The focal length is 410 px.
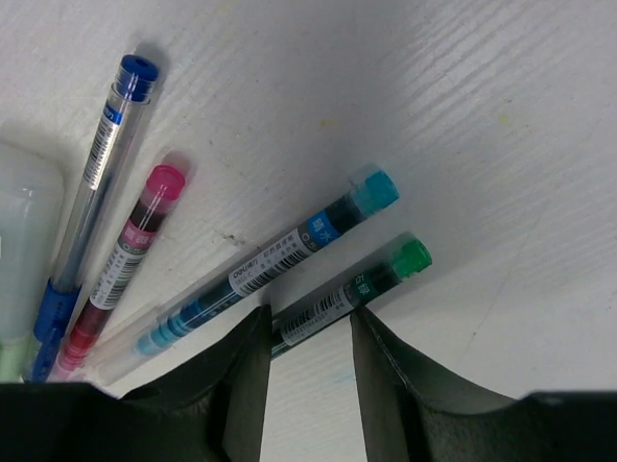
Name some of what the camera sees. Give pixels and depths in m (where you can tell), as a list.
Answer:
- pink-capped pen (131, 260): 0.129 m
- green-capped clear pen (375, 277)
- teal-capped pen (277, 258): 0.128 m
- blue-capped pen (99, 172): 0.112 m

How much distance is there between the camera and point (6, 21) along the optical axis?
98mm

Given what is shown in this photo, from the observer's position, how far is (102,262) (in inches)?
5.50

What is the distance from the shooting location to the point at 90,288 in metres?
0.147

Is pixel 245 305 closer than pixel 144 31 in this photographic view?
No

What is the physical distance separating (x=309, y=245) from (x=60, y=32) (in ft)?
0.271

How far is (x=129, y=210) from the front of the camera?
12.7cm

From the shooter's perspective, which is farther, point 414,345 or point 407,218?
point 414,345

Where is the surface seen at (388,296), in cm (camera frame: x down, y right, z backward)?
(2.3, 2.8, -14.4)

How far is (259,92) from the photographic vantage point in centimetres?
10.5

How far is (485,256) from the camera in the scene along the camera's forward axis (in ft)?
0.433

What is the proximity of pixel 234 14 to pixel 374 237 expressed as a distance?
0.238 feet

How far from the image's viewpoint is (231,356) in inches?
3.74

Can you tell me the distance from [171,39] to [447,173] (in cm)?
7.9

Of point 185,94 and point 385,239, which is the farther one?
point 385,239

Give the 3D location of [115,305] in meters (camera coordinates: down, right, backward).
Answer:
(0.026, -0.068, -0.144)

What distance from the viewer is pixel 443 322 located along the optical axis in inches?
5.96
